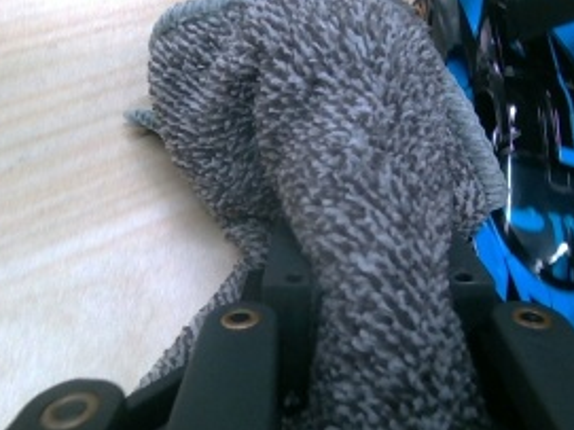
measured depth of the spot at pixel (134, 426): 6.2 cm
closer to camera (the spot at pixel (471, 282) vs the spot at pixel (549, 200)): The spot at pixel (471, 282)
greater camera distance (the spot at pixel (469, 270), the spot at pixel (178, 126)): The spot at pixel (178, 126)
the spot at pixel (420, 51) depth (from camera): 7.9 cm
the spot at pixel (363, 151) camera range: 7.0 cm
